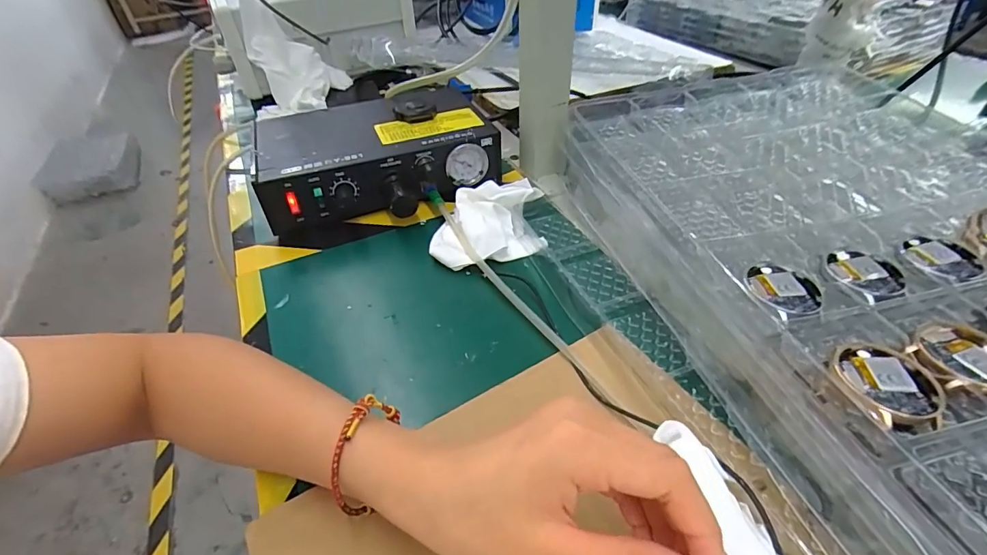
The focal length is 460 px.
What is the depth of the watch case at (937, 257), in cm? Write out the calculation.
Edges: (903, 242), (983, 274)
True size ≈ 5.5 cm
Size in the image = √((983 − 903)² + (274 − 242)²) = 86 px
Depth = focal length × true size ÷ size in the image = 460 × 5.5 ÷ 86 = 29.4 cm
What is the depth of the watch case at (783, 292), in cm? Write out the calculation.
Edges: (747, 271), (820, 309)
True size ≈ 4.8 cm
Size in the image = √((820 − 747)² + (309 − 271)²) = 82 px
Depth = focal length × true size ÷ size in the image = 460 × 4.8 ÷ 82 = 26.9 cm
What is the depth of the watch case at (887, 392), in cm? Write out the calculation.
Edges: (842, 345), (938, 429)
True size ≈ 6.1 cm
Size in the image = √((938 − 842)² + (429 − 345)²) = 128 px
Depth = focal length × true size ÷ size in the image = 460 × 6.1 ÷ 128 = 21.9 cm
